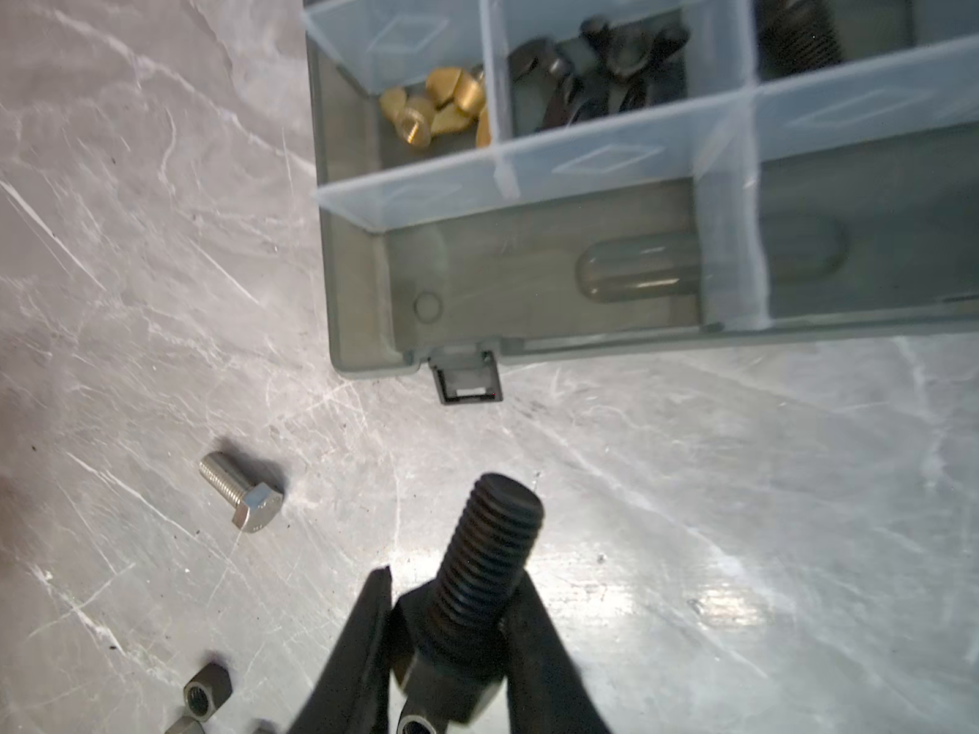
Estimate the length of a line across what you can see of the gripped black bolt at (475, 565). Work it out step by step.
Physical size ≈ 1.4 cm
Endpoints: (445, 552), (517, 584)
Apparent size = √((517 − 445)² + (584 − 552)²) = 79 px
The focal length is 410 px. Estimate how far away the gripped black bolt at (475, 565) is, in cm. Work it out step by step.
Distance from the camera = focal length × physical size / apparent size = 410 × 1.4 / 79 = 7.3 cm
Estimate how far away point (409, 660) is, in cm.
6.7
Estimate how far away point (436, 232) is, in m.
0.20
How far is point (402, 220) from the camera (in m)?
0.19
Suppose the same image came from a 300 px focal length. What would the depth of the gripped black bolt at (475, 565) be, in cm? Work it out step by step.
Distance from the camera = focal length × physical size / apparent size = 300 × 1.4 / 79 = 5.3 cm
